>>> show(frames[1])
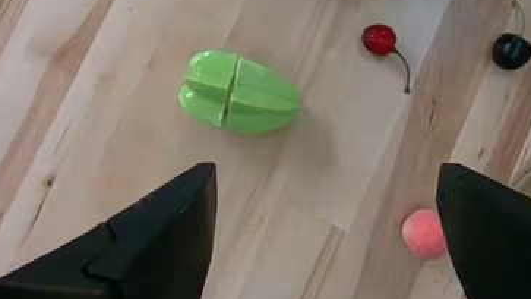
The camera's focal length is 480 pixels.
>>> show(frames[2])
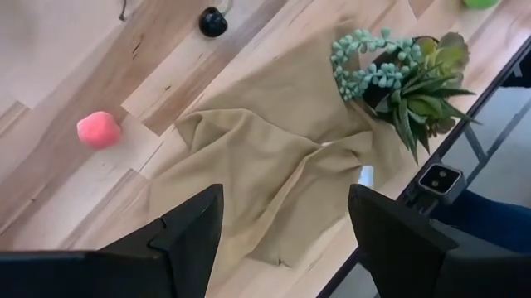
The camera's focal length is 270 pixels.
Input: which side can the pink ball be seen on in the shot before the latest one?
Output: right
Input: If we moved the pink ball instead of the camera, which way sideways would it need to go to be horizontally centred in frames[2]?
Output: right
